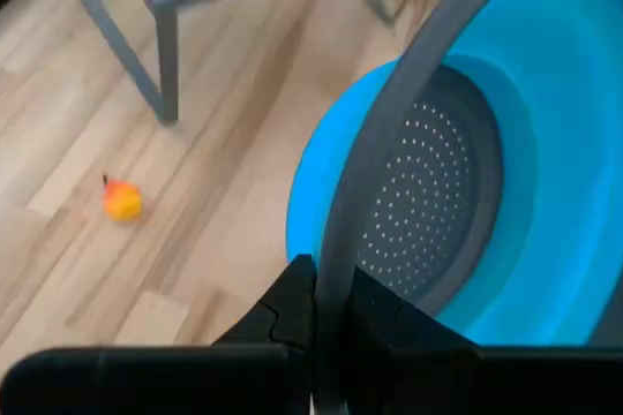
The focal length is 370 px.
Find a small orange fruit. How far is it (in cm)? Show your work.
Pixel: (124, 197)
Edges: (122, 182), (124, 221)
Size in the image = sqrt((124 - 122)^2 + (221 - 182)^2) = 39 px
Physical size: about 3.3 cm
Distance = focal length * physical size / size in the image = 370 * 3.3 / 39 = 31.3 cm
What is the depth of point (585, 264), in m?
0.164
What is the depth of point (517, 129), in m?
0.159
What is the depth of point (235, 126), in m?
0.374
